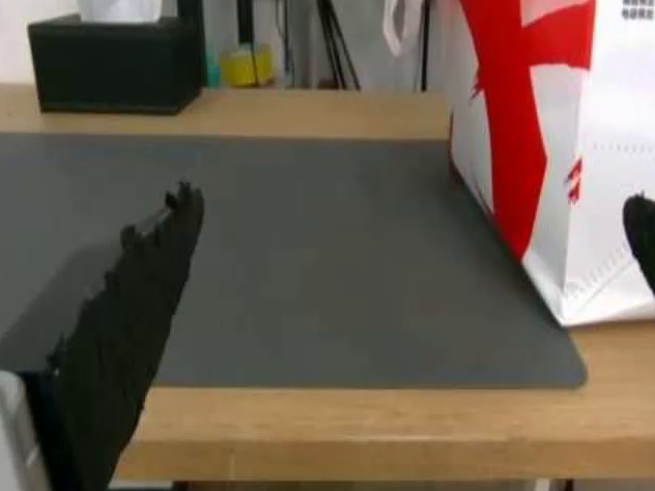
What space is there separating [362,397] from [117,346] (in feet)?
0.732

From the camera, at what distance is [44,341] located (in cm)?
7.7

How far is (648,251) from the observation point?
0.105 metres

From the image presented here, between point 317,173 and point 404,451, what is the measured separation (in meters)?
0.321

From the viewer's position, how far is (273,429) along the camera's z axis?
28.2cm

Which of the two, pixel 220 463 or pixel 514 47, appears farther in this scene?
pixel 514 47

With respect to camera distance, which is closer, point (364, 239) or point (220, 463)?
point (220, 463)

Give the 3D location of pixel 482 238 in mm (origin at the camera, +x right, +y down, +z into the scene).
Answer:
(137, -4, 432)

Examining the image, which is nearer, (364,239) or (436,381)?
(436,381)

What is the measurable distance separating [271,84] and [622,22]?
0.938 metres

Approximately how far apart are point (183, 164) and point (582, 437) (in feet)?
1.513

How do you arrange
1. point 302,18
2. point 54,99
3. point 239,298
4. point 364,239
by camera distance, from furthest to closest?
point 302,18, point 54,99, point 364,239, point 239,298

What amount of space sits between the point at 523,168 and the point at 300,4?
93.34 inches

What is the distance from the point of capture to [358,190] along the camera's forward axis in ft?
1.713

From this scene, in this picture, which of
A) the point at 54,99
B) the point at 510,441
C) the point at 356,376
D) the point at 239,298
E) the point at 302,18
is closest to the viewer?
the point at 510,441

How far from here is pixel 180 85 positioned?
29.77 inches

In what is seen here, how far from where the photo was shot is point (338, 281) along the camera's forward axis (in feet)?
1.282

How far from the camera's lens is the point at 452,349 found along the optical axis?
324 millimetres

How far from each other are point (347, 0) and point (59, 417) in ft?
9.810

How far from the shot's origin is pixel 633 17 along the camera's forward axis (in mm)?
280

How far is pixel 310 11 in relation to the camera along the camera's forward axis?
8.738ft

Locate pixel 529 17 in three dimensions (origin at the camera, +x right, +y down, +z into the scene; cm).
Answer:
(13.1, -11.1, 31.0)

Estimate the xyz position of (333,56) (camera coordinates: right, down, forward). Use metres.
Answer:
(0.037, -0.792, 2.770)
